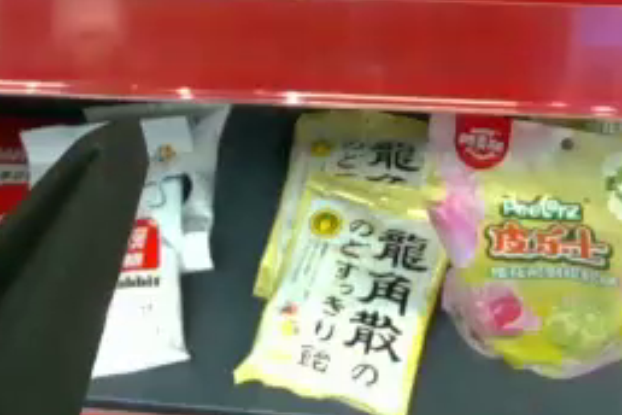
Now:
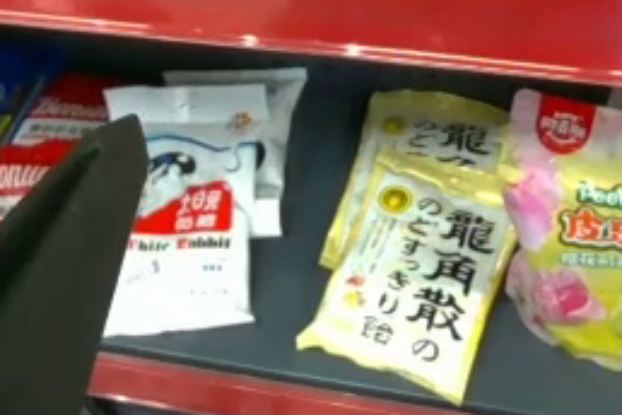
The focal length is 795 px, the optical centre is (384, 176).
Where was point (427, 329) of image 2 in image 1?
[365, 353]
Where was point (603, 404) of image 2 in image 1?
[546, 414]
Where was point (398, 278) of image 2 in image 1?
[333, 303]
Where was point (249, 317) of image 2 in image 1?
[184, 355]
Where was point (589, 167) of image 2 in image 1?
[510, 181]
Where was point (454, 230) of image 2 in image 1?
[387, 250]
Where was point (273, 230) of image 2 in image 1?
[204, 263]
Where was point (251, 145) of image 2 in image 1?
[176, 179]
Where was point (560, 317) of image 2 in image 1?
[496, 330]
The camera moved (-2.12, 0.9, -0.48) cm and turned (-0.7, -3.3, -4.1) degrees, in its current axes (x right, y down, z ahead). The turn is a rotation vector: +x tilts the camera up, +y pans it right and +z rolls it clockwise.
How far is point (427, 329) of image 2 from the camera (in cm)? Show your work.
Match in image 1: (365, 353)
Lens distortion: small
Corrected for the turn = (365, 353) rotated by (0.7, 3.3, 4.1) degrees = (399, 343)
Disparity in x = 399 - 427 = -28 px
Pixels from centre = 399 - 384 = 15 px
Depth = (focal length * move right - pixels from centre * move ahead) / disparity = (795 * (-2.12) - 15 * (-0.48)) / (-28) = (-1685.4 - (-7.2)) / (-28) = -1678.2 / (-28) = 59.9 cm
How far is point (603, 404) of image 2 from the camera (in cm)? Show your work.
Match in image 1: (546, 414)
Lens distortion: small
Corrected for the turn = (546, 414) rotated by (0.7, 3.3, 4.1) degrees = (576, 419)
Disparity in x = 576 - 603 = -27 px
Pixels from centre = 576 - 384 = 192 px
Depth = (focal length * move right - pixels from centre * move ahead) / disparity = (795 * (-2.12) - 192 * (-0.48)) / (-27) = (-1685.4 - (-92.16)) / (-27) = -1593.24 / (-27) = 59.0 cm
